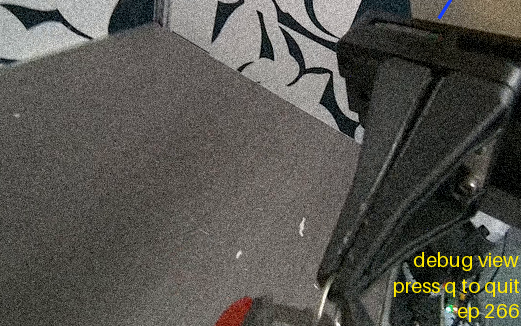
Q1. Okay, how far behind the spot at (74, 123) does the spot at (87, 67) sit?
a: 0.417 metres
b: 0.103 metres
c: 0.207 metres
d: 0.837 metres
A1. b: 0.103 metres

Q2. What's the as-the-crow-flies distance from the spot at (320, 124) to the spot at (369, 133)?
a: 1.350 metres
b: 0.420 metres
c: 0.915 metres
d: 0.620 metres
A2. d: 0.620 metres

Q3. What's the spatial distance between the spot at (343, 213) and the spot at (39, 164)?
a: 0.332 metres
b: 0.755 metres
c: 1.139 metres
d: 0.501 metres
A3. d: 0.501 metres

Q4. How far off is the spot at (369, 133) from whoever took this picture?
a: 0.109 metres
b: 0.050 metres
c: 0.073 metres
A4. a: 0.109 metres

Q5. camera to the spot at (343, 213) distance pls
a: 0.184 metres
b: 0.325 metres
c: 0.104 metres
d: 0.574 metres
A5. c: 0.104 metres

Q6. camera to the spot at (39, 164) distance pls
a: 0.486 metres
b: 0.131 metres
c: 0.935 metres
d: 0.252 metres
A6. a: 0.486 metres

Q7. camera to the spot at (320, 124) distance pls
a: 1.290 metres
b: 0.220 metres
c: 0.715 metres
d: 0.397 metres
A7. c: 0.715 metres

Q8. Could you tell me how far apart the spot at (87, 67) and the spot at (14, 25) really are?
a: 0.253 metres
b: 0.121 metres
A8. b: 0.121 metres

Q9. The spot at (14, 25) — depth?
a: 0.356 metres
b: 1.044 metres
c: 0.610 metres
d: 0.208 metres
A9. c: 0.610 metres

